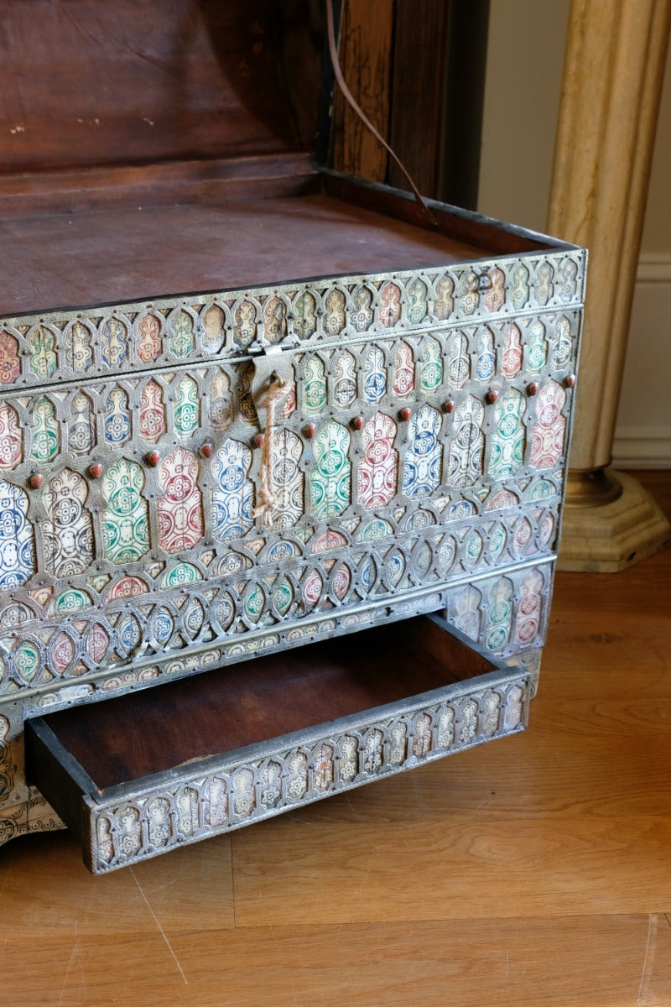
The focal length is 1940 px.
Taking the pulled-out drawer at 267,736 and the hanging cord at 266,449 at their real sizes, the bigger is the pulled-out drawer.
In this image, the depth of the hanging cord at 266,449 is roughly 1.76 meters.
